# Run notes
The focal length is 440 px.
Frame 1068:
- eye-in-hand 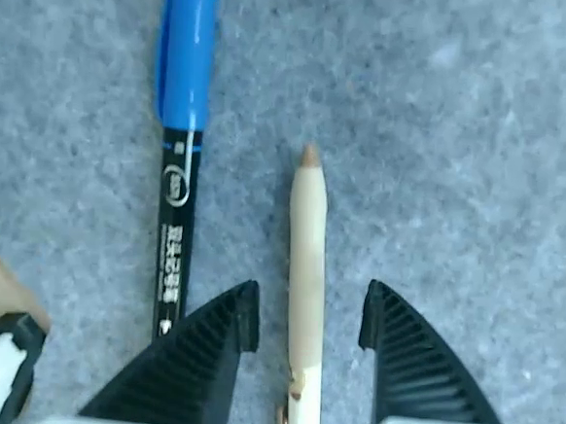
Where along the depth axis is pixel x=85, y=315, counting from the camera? ~14.4cm.
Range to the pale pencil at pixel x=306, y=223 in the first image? ~12.8cm.
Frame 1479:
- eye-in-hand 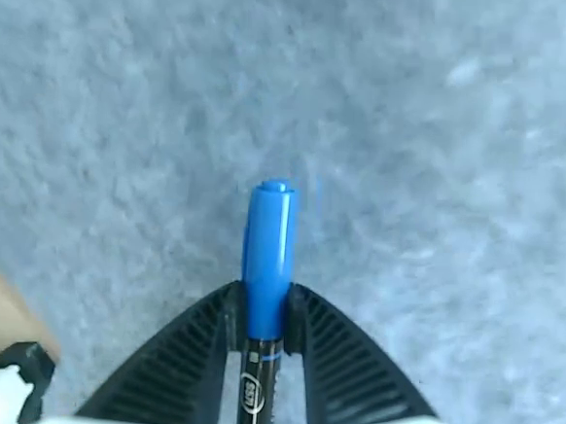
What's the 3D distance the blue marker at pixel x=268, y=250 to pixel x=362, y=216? ~3.1cm.
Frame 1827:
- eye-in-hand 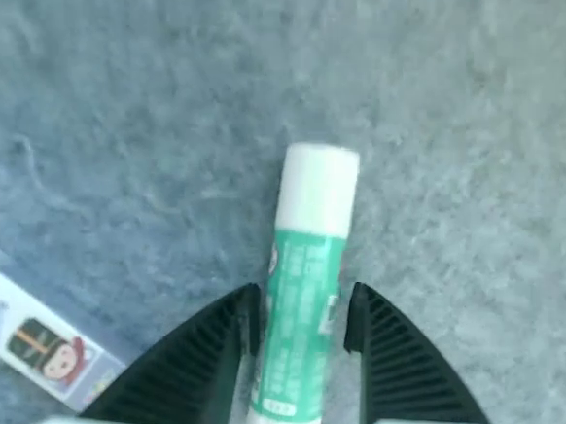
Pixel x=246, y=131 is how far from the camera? ~12.9cm.
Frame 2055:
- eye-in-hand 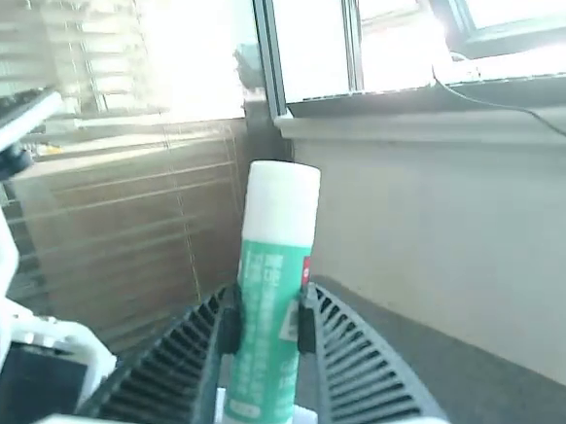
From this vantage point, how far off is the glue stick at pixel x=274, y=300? ~12.4cm.
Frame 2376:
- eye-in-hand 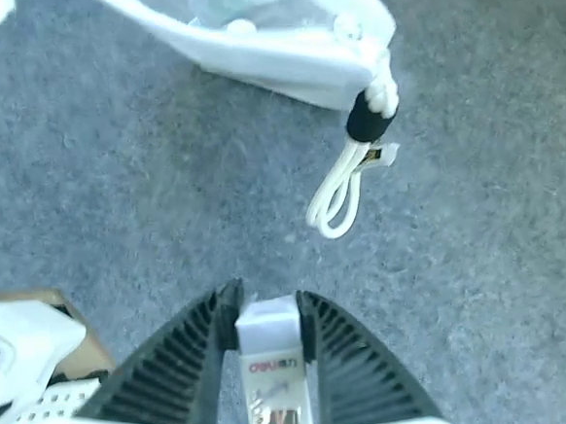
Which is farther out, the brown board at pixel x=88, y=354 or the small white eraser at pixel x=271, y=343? The brown board.
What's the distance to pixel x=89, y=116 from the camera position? ~32.7cm.
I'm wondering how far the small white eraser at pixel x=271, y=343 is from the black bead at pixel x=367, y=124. ~11.3cm.
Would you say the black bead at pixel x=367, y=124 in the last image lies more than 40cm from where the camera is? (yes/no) No.
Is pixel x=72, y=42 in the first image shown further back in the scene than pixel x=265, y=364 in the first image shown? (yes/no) No.
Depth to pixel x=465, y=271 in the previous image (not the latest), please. ~49.4cm.
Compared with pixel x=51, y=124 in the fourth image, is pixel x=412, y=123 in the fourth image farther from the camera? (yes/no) No.
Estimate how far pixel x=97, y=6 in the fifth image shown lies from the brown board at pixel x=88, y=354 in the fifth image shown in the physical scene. ~25.9cm.
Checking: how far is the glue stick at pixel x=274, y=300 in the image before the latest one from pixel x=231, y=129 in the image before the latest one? ~57.7cm.
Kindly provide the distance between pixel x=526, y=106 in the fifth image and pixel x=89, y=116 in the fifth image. ~33.6cm.
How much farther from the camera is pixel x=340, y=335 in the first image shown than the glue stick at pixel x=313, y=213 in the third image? 2.9cm.
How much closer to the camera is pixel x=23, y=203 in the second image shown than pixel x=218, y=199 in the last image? 18.7cm.
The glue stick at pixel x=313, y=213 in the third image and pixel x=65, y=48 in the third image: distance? ~8.3cm.
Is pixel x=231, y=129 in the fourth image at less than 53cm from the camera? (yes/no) No.
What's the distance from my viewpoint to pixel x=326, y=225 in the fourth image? ~68.4cm.
